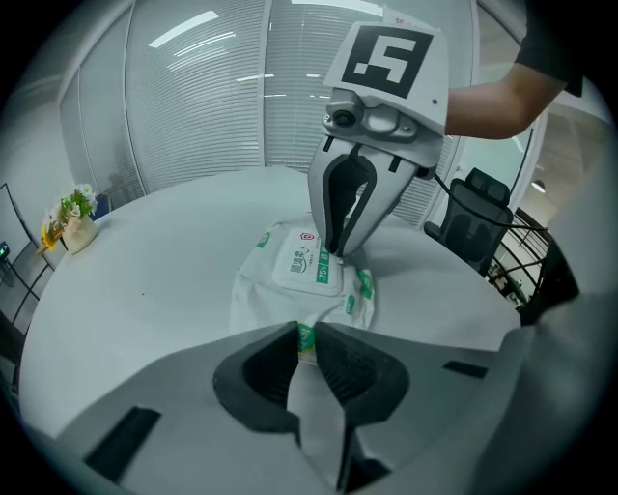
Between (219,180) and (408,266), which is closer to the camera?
(408,266)

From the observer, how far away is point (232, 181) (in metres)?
0.459

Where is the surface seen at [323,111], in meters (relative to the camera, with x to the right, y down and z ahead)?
(0.067, -0.677, 0.569)

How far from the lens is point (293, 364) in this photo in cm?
9.4

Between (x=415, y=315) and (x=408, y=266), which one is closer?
(x=415, y=315)

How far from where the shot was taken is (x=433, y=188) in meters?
0.685

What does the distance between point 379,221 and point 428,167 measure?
0.188 ft

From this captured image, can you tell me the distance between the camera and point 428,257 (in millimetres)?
219

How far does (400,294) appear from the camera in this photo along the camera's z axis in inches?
6.57

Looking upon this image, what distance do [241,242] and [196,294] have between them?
10.4 centimetres

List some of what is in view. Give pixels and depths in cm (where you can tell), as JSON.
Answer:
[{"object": "wet wipes pack", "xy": [302, 279], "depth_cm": 13.3}, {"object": "round white table", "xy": [144, 272]}]

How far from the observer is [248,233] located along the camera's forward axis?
0.240 m

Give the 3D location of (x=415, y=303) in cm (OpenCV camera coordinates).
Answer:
(13.7, 7.2, 15.8)

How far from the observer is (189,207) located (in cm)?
30.8

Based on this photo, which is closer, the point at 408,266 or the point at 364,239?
the point at 364,239

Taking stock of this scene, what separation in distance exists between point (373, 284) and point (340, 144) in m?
0.153

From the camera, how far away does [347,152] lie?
11.8cm

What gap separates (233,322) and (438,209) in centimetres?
112.4
